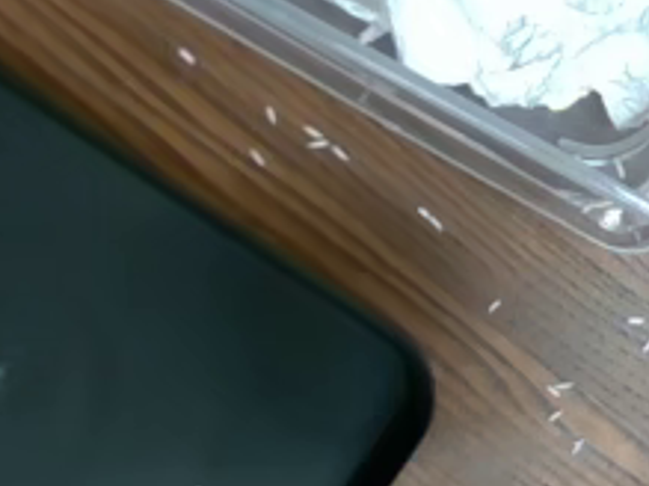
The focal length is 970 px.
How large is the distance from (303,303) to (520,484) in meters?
0.100

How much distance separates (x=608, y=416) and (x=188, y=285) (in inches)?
6.09

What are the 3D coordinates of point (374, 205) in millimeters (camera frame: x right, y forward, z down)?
(19, 342, -12)

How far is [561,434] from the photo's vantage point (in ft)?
1.094

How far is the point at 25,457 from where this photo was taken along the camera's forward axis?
0.356 m

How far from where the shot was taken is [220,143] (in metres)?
0.349

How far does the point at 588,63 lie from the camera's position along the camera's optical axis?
315mm

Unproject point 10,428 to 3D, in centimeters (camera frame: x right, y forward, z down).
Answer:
(-10.7, 35.6, 6.5)

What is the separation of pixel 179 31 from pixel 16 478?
0.165m

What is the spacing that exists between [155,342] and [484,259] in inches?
4.63

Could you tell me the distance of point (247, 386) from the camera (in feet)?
1.132

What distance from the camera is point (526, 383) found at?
335mm

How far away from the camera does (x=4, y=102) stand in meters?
0.356

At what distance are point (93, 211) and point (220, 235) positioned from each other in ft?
0.143

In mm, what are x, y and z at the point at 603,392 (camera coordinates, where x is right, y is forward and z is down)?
(99, 332, 53)

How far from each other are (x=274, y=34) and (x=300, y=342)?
0.346ft

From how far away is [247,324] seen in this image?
0.345 m

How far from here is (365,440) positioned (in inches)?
13.36
